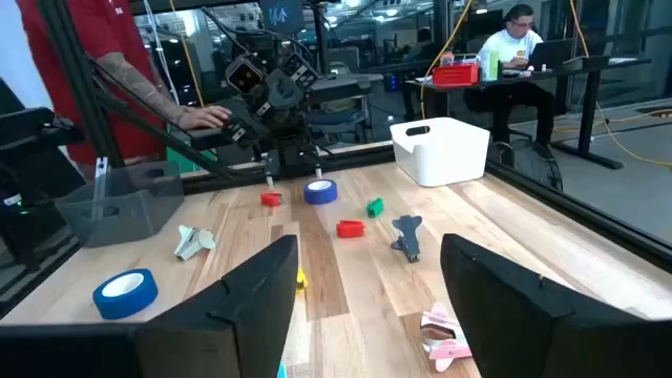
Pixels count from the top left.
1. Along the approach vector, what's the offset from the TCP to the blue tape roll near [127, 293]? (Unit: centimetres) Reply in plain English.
Something like 21.3 cm.
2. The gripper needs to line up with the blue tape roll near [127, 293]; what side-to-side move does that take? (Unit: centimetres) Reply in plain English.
Best guess: 25.0 cm to the left.
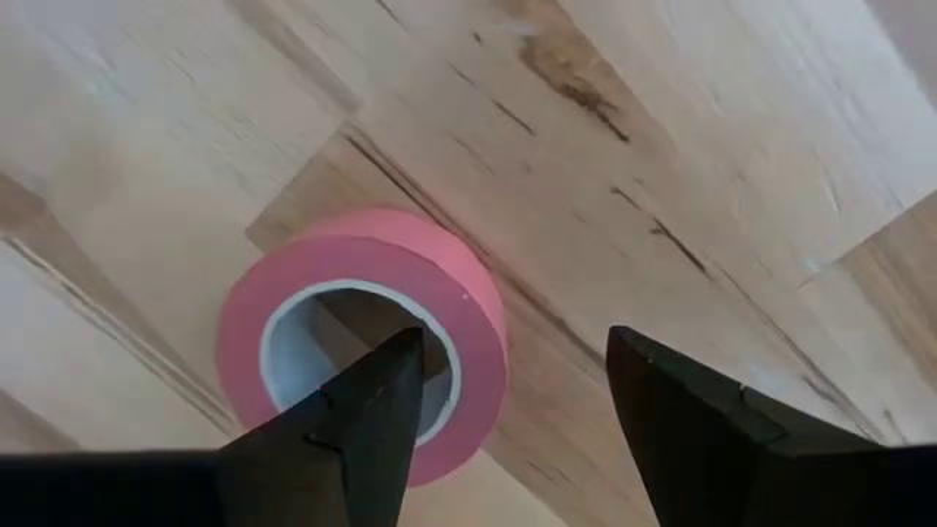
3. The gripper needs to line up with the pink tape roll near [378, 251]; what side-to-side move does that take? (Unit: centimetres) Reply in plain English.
Best guess: 3.0 cm to the left.
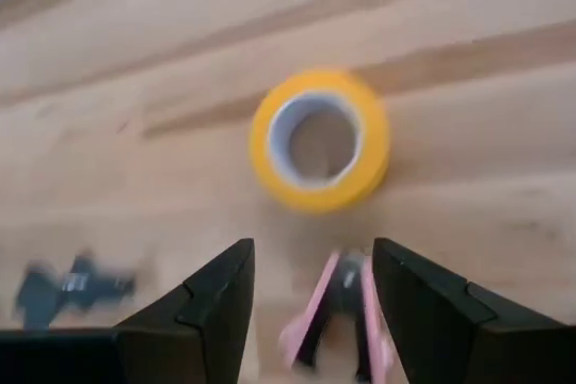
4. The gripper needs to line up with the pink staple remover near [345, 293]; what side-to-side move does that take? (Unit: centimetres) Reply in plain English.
Best guess: 1.8 cm to the right.
